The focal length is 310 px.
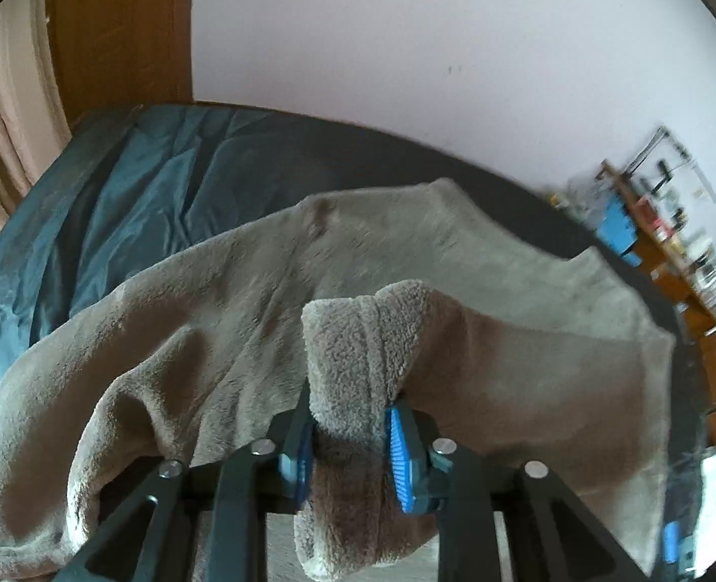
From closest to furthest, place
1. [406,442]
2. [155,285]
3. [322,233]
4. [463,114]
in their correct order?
[406,442], [155,285], [322,233], [463,114]

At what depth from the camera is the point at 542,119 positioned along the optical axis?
967 mm

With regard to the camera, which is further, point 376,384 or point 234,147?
point 234,147

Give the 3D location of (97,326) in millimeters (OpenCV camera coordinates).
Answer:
(-139, 16, 122)

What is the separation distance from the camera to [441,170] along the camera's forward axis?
0.992 ft

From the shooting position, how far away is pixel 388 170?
0.930 ft

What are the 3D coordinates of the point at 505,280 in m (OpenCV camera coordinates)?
(0.128, -0.011, 0.249)

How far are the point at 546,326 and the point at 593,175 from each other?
4.587 ft

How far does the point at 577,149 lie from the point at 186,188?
1.47 metres

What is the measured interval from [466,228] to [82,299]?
314 mm

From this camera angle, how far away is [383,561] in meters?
0.09

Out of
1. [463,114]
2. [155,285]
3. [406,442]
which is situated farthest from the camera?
[463,114]

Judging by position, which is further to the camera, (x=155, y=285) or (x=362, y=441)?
(x=155, y=285)

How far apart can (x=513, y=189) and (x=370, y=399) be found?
0.32 meters

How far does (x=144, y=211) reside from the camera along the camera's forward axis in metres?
0.19

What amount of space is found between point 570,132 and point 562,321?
48.60 inches

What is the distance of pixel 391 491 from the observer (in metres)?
0.09

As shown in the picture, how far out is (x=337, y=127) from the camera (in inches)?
11.66

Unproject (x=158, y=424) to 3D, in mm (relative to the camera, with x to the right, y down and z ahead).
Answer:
(-94, 62, 115)

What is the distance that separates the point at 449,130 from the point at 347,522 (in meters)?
1.35

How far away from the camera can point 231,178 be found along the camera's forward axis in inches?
9.16

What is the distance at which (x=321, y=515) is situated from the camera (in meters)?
0.09
